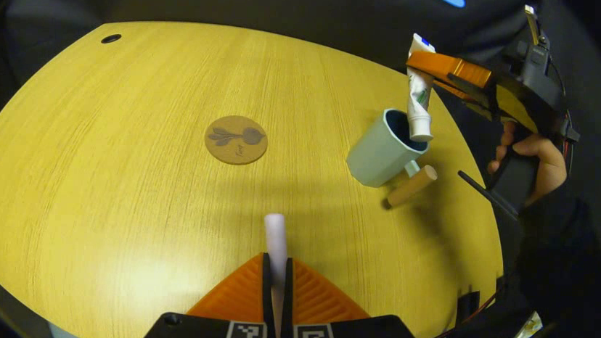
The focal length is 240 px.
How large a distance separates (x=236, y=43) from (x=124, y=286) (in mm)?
547

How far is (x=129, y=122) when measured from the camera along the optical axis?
0.829ft

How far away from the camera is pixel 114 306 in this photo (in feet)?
0.42

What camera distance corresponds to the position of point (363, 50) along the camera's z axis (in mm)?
575

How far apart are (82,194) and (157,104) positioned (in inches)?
7.25

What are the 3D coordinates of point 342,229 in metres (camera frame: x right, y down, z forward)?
(0.049, 0.080, 0.259)

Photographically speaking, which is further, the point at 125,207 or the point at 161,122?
the point at 161,122

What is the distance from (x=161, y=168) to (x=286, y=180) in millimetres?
150

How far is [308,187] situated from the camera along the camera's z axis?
28.1cm

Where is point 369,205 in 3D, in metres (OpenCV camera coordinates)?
(0.091, 0.054, 0.292)

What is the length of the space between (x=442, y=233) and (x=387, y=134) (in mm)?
220

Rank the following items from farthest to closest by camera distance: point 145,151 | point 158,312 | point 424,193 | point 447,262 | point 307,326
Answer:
1. point 424,193
2. point 447,262
3. point 145,151
4. point 158,312
5. point 307,326

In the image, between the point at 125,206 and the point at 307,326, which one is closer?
the point at 307,326

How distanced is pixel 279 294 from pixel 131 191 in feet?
0.66

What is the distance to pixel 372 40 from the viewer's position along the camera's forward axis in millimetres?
535

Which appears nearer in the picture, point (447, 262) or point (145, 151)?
point (145, 151)

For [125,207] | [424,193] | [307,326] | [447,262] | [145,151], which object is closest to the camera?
[307,326]

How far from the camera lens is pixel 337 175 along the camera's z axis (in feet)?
0.99

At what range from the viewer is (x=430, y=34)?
0.48m

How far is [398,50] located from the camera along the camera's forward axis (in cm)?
55.2

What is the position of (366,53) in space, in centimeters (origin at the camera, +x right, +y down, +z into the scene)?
(19.9, -38.2, 58.4)

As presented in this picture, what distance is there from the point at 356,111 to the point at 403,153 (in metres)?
0.19

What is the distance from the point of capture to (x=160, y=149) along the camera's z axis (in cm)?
24.7
